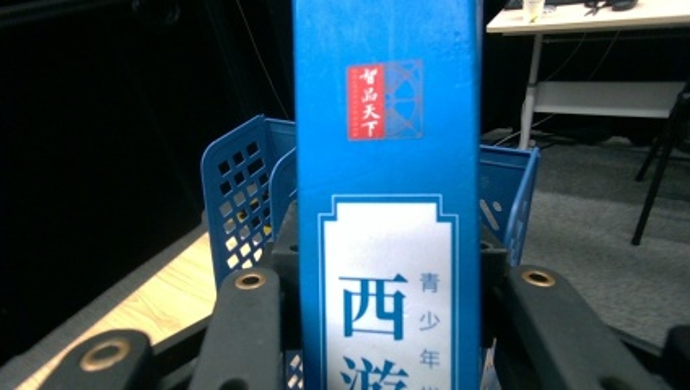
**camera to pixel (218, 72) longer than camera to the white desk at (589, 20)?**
yes

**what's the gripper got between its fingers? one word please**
book

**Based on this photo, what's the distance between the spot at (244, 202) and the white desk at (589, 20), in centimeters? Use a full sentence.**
Measured in 3D, the distance from the spot at (244, 202) to the white desk at (589, 20) is 127.8 centimeters.

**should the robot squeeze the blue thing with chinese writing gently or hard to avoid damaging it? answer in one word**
gently

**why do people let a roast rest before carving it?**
resting helps the meat hold on to its juices so it stays moist when you slice it.

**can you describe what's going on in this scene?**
a dark gripper is around a blue book with chinese writing on its spine. behind it there's a blue plastic basket with holes in its sides, sitting by a light wooden surface. further back there's a pale table on a grey carpeted floor, and the left side is mostly dark.

